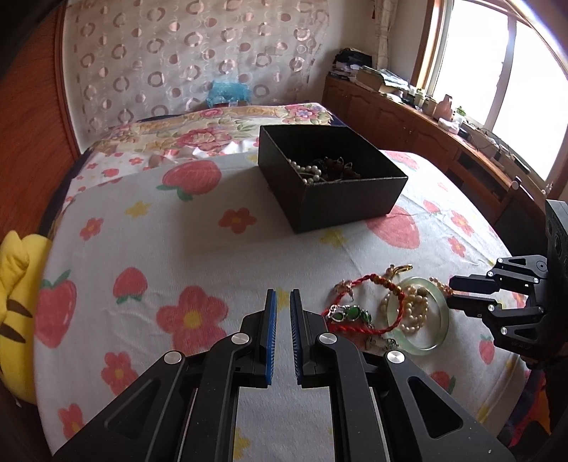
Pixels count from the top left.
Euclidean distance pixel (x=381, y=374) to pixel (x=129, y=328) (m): 0.164
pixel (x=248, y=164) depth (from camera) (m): 0.269
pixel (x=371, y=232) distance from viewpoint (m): 0.216
